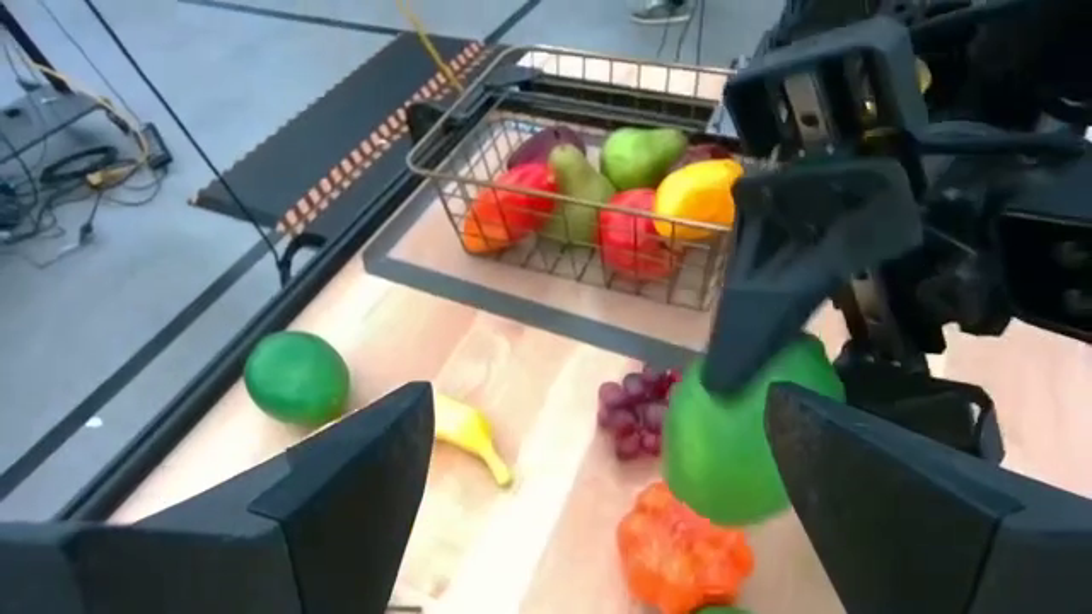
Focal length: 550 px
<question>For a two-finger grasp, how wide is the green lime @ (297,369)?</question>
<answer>About 7 cm, judging by the image.</answer>
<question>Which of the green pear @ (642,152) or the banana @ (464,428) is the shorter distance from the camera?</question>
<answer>The banana is the nearer one.</answer>
